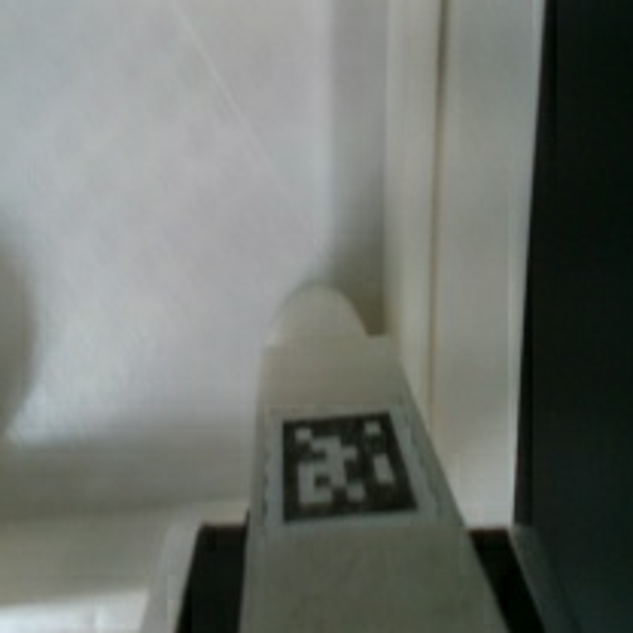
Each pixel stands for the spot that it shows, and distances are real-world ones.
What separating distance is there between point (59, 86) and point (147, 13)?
0.026 meters

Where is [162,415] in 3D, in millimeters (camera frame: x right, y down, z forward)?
(-40, 14, 126)

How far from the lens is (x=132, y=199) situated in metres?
0.132

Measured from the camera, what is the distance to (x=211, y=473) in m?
0.125

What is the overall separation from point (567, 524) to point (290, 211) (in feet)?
0.340

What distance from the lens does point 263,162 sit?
0.132 meters

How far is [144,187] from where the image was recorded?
13.2cm

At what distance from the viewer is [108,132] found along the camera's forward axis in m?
0.129

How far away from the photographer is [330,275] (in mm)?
122

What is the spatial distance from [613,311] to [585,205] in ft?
0.069

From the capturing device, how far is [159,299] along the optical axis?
0.448 feet

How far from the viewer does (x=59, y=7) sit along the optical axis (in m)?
0.124

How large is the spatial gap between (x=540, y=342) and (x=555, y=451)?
2.1 centimetres

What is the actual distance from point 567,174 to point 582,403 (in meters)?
0.040

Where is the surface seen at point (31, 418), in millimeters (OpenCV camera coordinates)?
(-71, 14, 122)

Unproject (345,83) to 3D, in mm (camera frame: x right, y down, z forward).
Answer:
(8, -36, 130)

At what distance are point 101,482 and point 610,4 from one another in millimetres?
153

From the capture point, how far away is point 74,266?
13.4 cm
